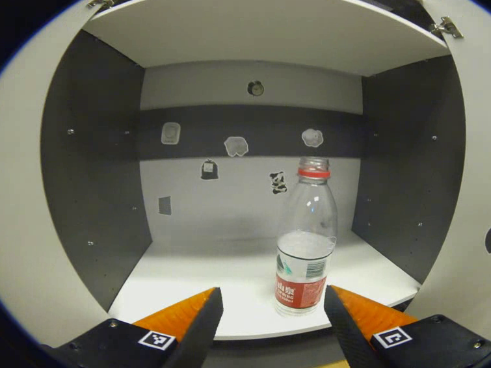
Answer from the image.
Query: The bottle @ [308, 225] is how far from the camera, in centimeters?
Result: approximately 20.2 centimeters
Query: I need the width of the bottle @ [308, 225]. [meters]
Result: approximately 0.061 meters
